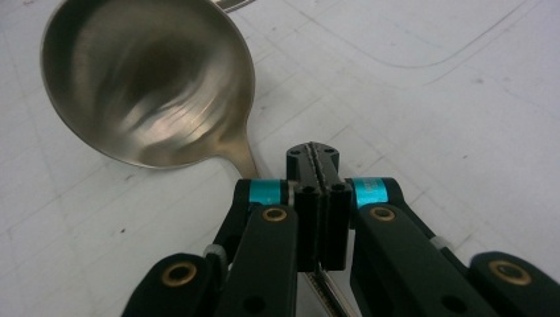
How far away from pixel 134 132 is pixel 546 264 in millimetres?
148

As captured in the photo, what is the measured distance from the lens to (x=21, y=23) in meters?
0.196

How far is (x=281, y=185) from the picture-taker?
0.273ft

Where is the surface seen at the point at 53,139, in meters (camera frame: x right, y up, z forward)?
(-0.115, 0.010, 0.145)

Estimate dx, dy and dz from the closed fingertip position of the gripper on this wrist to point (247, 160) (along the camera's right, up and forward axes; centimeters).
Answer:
(-2.1, 0.6, 0.1)

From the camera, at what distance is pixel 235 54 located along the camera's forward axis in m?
0.114

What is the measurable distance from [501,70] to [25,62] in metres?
0.257

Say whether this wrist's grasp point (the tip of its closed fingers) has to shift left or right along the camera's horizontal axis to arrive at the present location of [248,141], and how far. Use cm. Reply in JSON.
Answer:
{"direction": "left", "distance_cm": 2.2}

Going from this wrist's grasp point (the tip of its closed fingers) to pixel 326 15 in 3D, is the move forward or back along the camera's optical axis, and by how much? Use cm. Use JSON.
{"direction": "forward", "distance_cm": 4.1}

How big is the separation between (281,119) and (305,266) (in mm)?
69

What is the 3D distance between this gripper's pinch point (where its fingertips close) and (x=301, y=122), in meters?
0.026

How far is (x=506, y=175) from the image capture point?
0.102m

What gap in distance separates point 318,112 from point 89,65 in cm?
8.9

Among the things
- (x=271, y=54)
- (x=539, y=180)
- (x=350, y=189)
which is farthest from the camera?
(x=271, y=54)

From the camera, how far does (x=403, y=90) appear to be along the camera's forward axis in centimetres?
12.6

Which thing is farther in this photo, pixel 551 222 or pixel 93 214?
pixel 93 214

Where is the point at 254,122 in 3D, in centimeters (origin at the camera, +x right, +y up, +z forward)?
(-1.1, 1.6, 12.7)

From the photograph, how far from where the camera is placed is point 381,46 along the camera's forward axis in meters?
0.139

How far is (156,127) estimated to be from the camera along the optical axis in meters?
0.115

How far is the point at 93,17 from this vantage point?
9.3 centimetres

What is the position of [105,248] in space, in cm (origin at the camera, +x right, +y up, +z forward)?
(-7.0, -3.6, 11.4)

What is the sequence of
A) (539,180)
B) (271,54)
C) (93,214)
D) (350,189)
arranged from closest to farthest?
(350,189)
(539,180)
(93,214)
(271,54)

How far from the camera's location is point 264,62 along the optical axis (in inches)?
5.74

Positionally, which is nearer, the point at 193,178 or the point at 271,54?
the point at 193,178

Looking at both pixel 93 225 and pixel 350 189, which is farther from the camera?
pixel 93 225

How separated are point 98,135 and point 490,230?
140 mm
